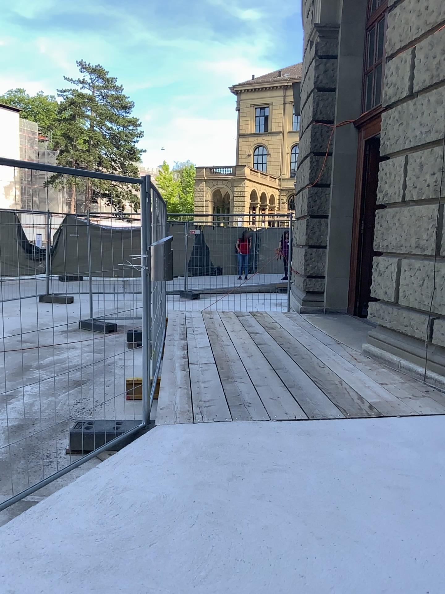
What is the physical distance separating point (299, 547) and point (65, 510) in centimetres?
118

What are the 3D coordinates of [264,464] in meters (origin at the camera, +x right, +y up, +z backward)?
(0.25, -1.03, -2.93)

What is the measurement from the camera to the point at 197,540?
226 cm

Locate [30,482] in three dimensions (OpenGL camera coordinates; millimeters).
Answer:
(-1251, -1254, -3223)

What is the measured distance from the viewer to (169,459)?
117 inches

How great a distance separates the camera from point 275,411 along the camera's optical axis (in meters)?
3.79

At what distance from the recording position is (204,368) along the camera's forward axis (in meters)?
4.85

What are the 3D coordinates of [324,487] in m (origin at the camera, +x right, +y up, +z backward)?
(0.56, -1.07, -2.69)

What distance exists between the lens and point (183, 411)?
3.82 meters

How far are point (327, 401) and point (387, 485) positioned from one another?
128cm

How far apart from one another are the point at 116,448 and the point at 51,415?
1113mm

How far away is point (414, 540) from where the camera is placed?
7.42 feet

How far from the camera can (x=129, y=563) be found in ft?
6.95

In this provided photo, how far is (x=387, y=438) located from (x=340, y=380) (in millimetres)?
1194

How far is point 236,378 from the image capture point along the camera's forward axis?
4.55 meters

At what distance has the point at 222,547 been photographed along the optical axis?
2217 mm
